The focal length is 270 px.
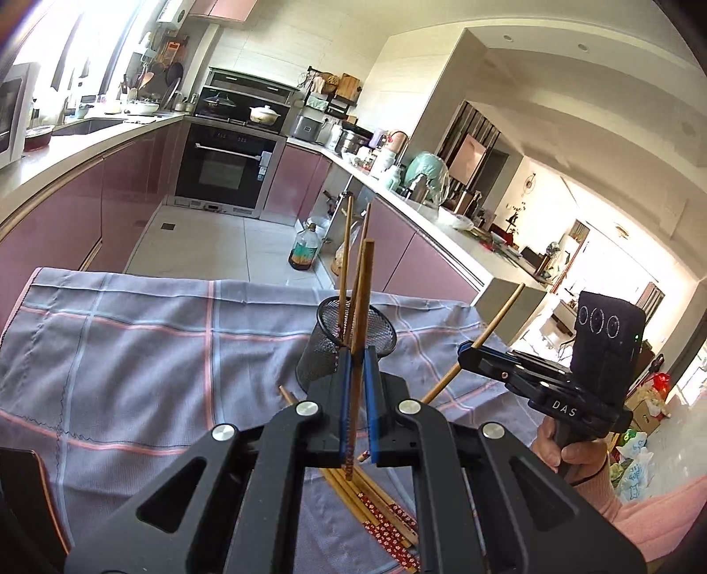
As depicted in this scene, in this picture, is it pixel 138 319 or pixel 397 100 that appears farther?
pixel 397 100

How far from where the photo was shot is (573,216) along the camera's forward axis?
14.715 feet

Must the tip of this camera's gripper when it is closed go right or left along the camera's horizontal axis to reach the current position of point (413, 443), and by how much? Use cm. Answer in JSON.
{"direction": "right", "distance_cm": 1.7}

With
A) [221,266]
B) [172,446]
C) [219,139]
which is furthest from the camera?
[219,139]

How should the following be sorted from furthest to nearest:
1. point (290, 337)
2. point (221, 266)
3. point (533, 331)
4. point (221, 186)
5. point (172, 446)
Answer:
point (533, 331) > point (221, 186) > point (221, 266) > point (290, 337) > point (172, 446)

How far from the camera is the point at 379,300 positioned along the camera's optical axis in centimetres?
50.9

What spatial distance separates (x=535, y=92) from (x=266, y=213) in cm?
295.5

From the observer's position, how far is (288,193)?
2295 millimetres

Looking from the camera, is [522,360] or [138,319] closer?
[522,360]

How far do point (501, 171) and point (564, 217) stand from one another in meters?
2.108

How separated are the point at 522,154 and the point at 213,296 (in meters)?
5.270

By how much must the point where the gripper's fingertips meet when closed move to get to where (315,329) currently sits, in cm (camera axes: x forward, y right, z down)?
(14.7, -4.1, 1.0)

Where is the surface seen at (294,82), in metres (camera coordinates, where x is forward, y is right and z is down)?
(2.075, -0.603, -1.990)

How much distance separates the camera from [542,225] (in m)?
4.338

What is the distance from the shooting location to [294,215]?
2.464 meters

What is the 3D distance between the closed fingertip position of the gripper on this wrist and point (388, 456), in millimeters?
67

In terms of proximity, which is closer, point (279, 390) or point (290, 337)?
point (279, 390)

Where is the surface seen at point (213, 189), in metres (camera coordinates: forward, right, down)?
(1.995, -1.210, -0.818)

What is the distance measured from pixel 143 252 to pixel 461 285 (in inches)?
68.99

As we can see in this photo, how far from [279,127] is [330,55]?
0.976 m

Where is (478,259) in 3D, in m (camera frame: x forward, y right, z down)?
(0.883, 0.430, -0.090)

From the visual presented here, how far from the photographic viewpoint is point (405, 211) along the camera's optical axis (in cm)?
118.2

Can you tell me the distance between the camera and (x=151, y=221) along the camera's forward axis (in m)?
1.562

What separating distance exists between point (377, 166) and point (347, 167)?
21.7cm

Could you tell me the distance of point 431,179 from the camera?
1.635m

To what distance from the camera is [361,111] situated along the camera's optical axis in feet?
7.567

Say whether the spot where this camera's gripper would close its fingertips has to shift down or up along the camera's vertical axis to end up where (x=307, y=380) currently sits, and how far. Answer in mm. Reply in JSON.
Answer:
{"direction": "down", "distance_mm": 71}
